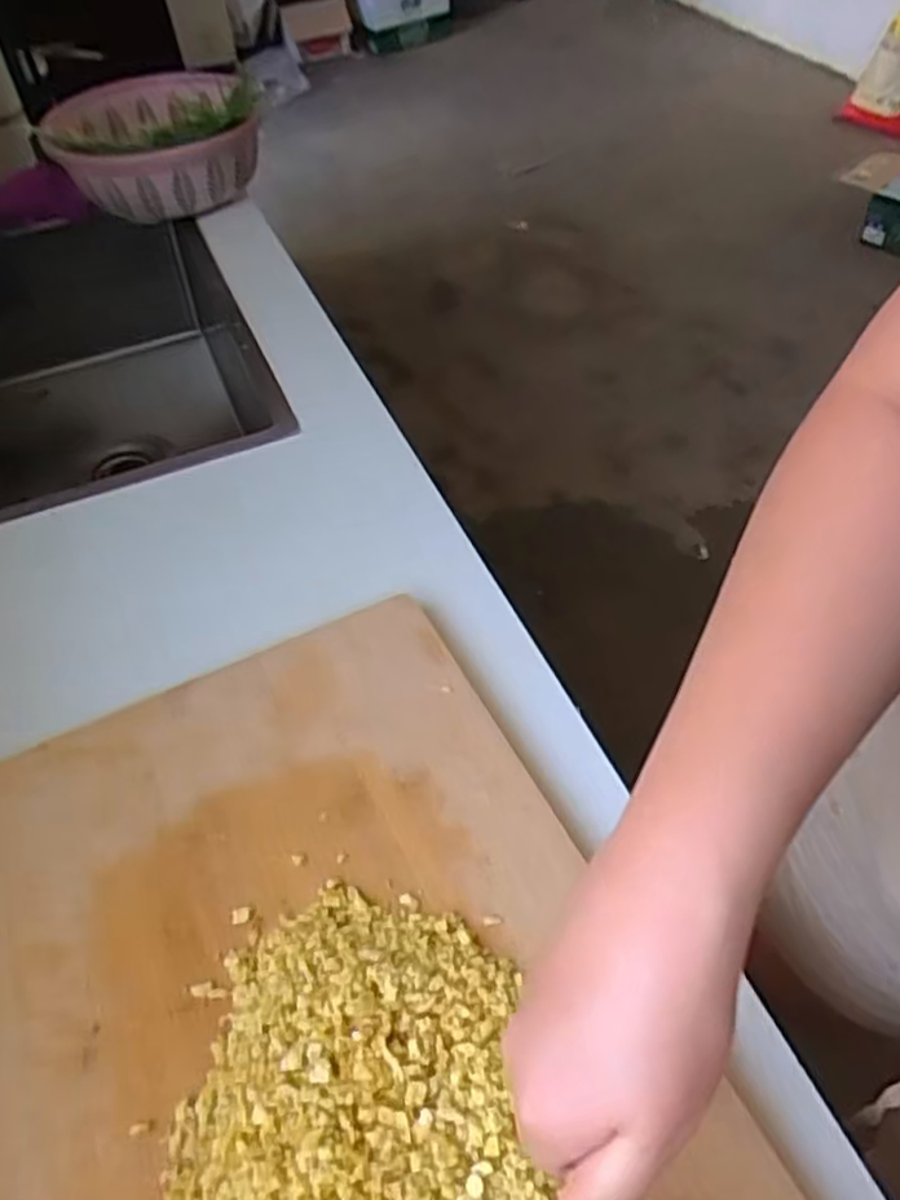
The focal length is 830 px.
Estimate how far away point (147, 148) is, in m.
0.979
